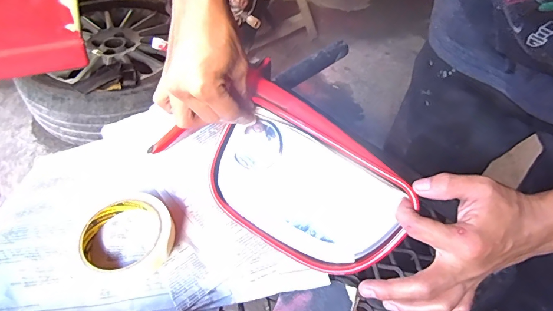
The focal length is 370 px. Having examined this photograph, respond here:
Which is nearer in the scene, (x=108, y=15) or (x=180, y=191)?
(x=180, y=191)

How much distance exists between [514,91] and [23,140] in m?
1.31

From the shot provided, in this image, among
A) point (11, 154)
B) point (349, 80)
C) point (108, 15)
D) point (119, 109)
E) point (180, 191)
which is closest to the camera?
point (180, 191)

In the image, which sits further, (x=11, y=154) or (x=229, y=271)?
(x=11, y=154)

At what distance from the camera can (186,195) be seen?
42.5 centimetres

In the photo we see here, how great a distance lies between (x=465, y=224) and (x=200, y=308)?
0.24m

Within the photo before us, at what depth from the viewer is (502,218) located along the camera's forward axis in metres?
0.27

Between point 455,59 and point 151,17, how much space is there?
3.768 feet

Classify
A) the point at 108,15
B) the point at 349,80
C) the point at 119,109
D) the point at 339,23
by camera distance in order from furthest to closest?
the point at 339,23 > the point at 349,80 > the point at 108,15 > the point at 119,109

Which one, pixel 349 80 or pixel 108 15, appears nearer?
pixel 108 15

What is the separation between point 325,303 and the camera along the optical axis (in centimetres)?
34.9

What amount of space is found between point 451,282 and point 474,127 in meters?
0.25

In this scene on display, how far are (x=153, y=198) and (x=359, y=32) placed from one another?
1.55 m

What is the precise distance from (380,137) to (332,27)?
72.5 cm

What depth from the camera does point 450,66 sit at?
42.8 centimetres

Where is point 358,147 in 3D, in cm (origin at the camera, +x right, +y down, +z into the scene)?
(7.6, -0.7, 34.2)

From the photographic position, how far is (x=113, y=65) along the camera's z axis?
1084 mm

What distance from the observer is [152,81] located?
3.388ft

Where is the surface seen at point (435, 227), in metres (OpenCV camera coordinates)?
(0.120, 0.055, 0.276)

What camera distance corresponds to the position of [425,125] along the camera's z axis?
0.47m

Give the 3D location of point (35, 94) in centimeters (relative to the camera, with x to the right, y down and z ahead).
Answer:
(-65.8, -16.6, 99.8)

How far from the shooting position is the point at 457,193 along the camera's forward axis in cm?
27.7

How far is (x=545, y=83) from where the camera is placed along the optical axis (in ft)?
1.16
